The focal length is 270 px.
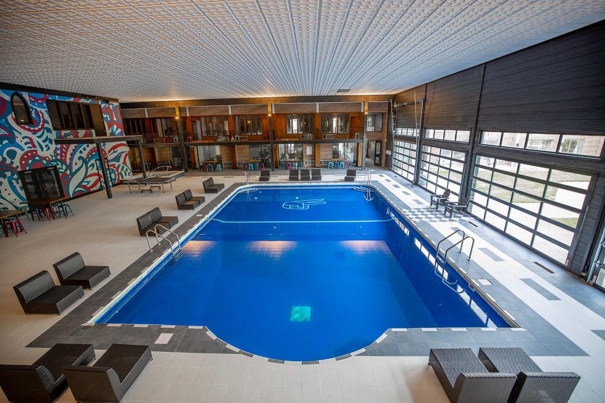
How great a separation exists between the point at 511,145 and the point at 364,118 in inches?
479

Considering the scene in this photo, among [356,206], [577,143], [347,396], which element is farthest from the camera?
[356,206]

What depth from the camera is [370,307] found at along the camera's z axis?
582 cm

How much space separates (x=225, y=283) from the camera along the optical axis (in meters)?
6.75

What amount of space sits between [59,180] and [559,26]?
1800 cm

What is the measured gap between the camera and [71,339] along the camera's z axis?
4449 mm

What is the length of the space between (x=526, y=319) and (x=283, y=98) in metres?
18.1

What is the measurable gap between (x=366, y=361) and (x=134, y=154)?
79.4 ft

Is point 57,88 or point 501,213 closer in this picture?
point 501,213

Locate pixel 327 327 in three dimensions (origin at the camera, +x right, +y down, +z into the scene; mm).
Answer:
(494, 2474, 5215)

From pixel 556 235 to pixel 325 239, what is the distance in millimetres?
6091

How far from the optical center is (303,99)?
18984mm

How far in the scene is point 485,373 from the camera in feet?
10.4

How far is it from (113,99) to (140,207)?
850 cm

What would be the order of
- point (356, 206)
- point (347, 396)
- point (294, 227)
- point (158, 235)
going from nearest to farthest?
point (347, 396), point (158, 235), point (294, 227), point (356, 206)

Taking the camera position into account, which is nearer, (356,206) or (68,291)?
(68,291)

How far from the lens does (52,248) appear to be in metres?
7.77

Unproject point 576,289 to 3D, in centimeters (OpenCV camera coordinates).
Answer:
(573, 184, 554)

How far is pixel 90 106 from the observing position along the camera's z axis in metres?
13.9

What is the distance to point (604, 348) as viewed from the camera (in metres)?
4.16

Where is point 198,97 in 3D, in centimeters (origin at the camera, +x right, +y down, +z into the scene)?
(-691, -689, 1756)

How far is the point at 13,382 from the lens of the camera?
3.28m

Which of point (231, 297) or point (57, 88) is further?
point (57, 88)
